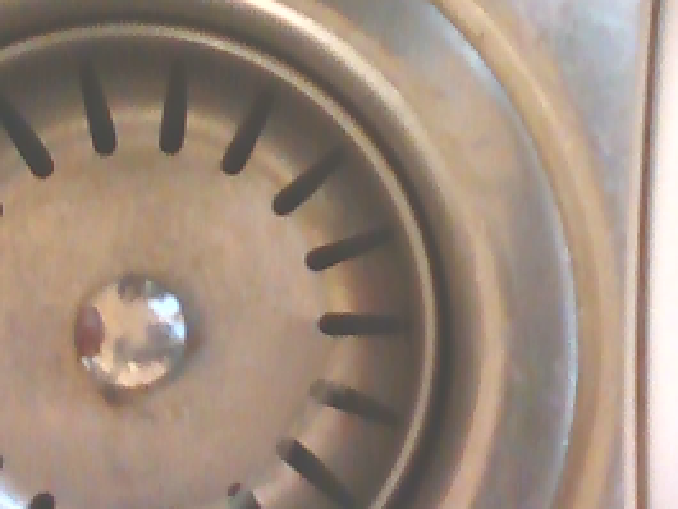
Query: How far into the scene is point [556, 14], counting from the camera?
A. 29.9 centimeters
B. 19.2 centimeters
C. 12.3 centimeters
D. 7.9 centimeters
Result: B
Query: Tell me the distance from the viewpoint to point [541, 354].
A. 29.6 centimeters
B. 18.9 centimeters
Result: B
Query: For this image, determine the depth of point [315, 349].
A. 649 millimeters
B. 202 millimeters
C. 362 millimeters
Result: B
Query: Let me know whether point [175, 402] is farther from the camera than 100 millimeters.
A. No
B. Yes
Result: B
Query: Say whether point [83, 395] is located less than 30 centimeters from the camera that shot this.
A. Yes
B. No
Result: A
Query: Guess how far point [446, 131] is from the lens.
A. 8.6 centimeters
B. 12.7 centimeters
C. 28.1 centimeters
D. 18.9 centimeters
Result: D
